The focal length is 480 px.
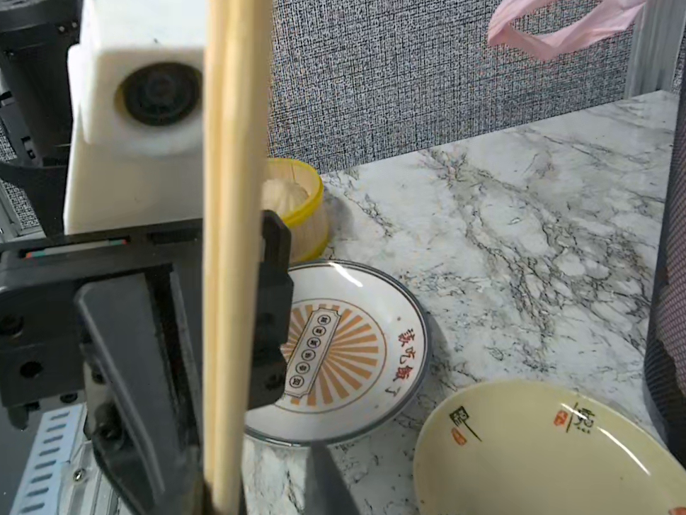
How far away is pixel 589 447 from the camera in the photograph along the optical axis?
36.0 cm

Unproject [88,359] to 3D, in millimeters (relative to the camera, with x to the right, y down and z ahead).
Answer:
(-76, 28, 133)

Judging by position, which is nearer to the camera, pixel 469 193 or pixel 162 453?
pixel 162 453

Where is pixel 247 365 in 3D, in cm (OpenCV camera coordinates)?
(-1.4, 1.4, 6.8)

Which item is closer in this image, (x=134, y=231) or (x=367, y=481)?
(x=134, y=231)

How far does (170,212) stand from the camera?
0.15m

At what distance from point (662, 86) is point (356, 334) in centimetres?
66.3

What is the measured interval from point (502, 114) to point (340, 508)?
0.82 metres

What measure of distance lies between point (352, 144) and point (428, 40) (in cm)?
18.2

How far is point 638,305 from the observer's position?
46.4 centimetres

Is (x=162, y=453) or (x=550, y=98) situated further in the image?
(x=550, y=98)

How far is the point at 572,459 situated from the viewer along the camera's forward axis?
355 millimetres

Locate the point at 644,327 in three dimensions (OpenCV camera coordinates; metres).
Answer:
(0.237, 0.049, 0.446)

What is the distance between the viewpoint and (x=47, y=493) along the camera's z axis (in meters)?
0.35

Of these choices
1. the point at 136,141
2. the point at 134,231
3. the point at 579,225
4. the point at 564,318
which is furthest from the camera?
the point at 579,225

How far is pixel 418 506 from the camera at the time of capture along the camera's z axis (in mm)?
320

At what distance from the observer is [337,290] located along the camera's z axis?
49.3 cm

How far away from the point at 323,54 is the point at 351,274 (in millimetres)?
354

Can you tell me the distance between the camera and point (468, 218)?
23.14 inches

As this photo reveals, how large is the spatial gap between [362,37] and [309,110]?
126mm

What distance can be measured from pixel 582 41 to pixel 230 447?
1.067 feet

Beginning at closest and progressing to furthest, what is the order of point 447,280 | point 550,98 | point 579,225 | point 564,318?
point 564,318 < point 447,280 < point 579,225 < point 550,98

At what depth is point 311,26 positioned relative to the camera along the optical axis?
2.172ft
